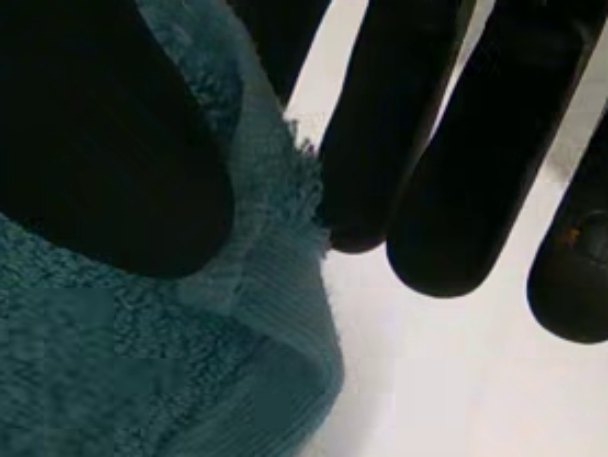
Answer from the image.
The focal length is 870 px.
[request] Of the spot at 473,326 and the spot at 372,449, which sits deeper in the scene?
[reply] the spot at 473,326
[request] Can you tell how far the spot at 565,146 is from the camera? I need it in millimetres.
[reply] ~586 mm
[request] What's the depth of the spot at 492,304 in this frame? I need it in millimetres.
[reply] ~382 mm
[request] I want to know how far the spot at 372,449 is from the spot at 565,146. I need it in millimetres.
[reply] ~382 mm
